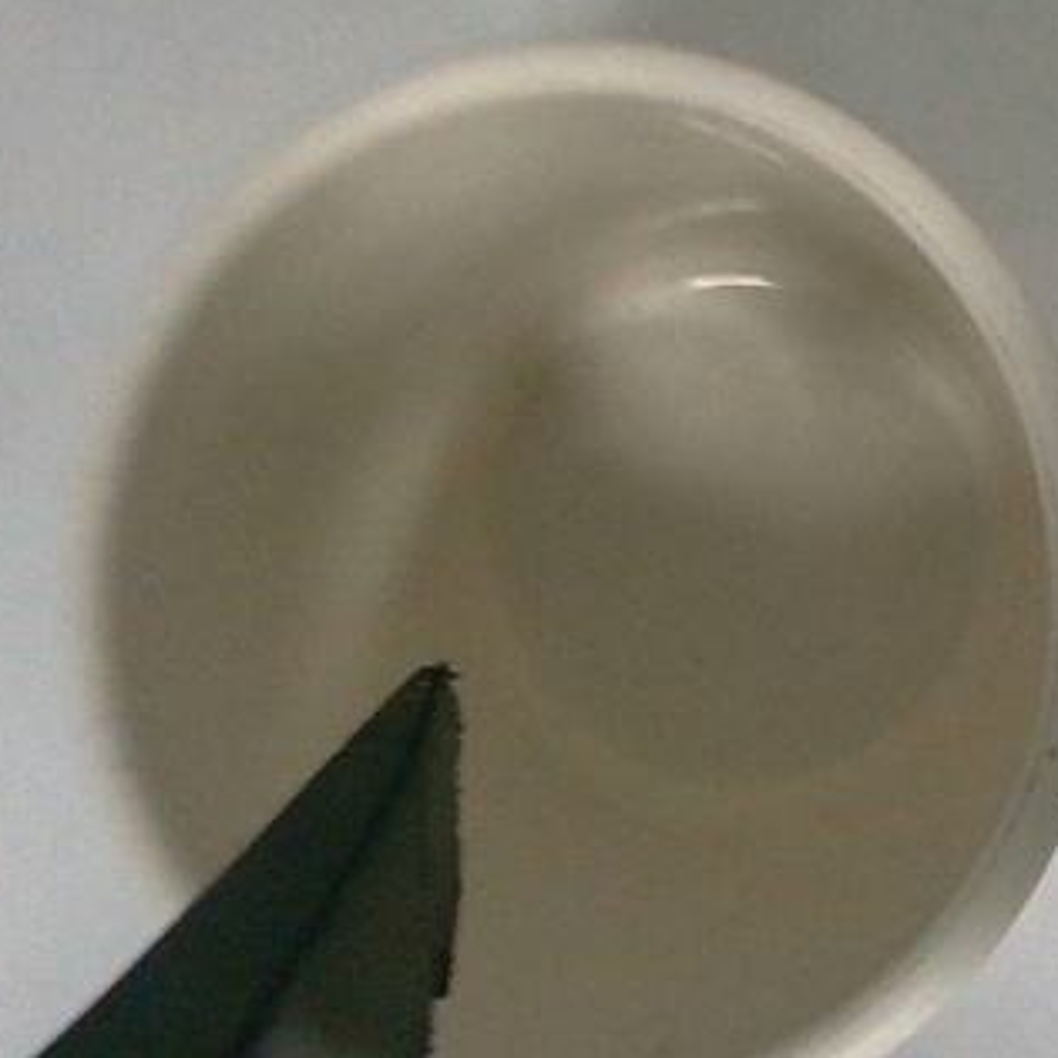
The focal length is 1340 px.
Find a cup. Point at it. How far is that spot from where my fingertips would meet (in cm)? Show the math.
Where the fingertips would meet: pixel (808, 679), depth ≈ 10.0 cm
Cup: pixel (633, 569), depth ≈ 20.0 cm
Forward = object depth - fingertip depth = 20.0 - 10.0 = 10.0 cm
Right of the fingertips ≈ -1.8 cm
Down from the fingertips ≈ 0.6 cm
Straight-line distance = √(forward² + right² + down²) = √(10.0² + (-1.8)² + 0.6²) = 10.2 cm
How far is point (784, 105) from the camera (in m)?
0.118
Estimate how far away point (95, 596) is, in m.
0.125
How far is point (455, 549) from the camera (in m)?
0.185
